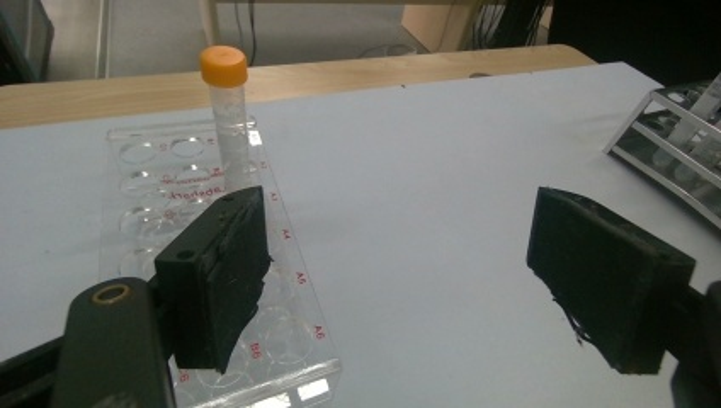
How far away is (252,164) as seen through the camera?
0.654 ft

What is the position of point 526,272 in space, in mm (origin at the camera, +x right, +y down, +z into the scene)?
(119, 49, 265)

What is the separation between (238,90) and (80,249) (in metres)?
0.149

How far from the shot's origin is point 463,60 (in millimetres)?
532

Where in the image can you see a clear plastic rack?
(160, 182)

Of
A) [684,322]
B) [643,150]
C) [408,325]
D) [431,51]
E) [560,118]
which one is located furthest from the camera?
[431,51]

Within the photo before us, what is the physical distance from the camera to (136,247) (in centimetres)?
15.9

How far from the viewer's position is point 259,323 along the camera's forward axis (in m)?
0.141

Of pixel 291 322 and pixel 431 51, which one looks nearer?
pixel 291 322

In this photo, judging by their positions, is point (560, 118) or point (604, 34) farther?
point (604, 34)

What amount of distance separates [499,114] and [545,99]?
0.284 feet

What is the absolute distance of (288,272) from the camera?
0.158m

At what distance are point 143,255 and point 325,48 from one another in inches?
76.72

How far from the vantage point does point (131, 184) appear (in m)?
0.180

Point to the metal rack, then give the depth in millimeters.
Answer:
(672, 153), 330 millimeters

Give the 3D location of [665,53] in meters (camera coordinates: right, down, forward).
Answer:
(0.841, -0.415, 1.008)

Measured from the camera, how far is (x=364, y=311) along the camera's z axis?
22.6 centimetres

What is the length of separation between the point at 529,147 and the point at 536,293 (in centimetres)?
17.6

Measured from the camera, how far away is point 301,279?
157mm
